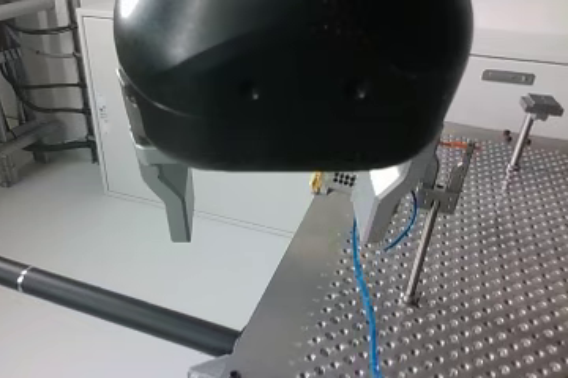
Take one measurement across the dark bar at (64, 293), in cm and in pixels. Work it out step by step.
Real size ≈ 2.8 cm
Endpoints: (61, 305), (69, 279)
Apparent size = sqrt((69 - 61)^2 + (305 - 279)^2) = 27 px
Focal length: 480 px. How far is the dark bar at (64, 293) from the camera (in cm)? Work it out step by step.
Distance = focal length * real size / apparent size = 480 * 2.8 / 27 = 49.8 cm
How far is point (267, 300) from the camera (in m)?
0.46
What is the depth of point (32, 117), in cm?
206.1
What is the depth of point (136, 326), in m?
0.48
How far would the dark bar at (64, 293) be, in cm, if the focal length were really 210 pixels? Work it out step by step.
Distance = focal length * real size / apparent size = 210 * 2.8 / 27 = 21.8 cm
